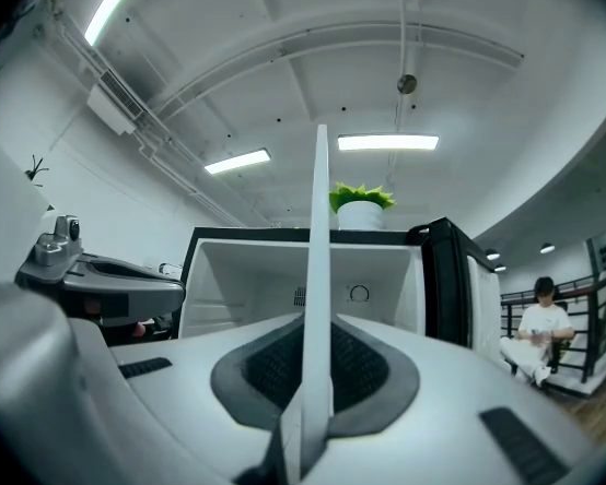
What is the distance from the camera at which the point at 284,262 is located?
316 millimetres

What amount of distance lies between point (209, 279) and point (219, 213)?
13.705ft

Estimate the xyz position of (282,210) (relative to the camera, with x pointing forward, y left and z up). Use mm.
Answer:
(5310, 669, 1051)

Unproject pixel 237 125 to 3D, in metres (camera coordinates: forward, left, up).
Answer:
(2.404, 1.175, 2.018)

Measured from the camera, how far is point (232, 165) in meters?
2.291

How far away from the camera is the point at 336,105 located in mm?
1922

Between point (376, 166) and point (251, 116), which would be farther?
point (376, 166)

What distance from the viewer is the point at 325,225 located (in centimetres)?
11.1

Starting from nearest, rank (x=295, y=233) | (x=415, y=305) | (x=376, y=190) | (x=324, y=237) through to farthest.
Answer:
(x=324, y=237)
(x=415, y=305)
(x=295, y=233)
(x=376, y=190)

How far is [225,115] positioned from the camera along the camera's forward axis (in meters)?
2.204

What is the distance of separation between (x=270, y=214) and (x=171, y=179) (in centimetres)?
332.4

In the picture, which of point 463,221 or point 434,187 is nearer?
point 463,221

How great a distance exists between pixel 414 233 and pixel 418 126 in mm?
2953

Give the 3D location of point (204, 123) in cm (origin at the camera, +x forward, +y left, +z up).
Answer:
(235.3, 184.3, 209.9)

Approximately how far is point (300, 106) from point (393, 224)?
159.26 inches

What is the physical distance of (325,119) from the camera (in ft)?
7.174

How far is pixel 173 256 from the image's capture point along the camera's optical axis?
2944 mm

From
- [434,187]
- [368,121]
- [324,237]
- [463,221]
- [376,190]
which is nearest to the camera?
[324,237]

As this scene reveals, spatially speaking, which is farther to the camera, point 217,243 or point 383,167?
point 383,167

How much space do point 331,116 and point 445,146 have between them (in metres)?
2.089

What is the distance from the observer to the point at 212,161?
3312 mm

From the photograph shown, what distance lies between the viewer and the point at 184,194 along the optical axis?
314.4 cm

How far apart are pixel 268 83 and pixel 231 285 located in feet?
8.689
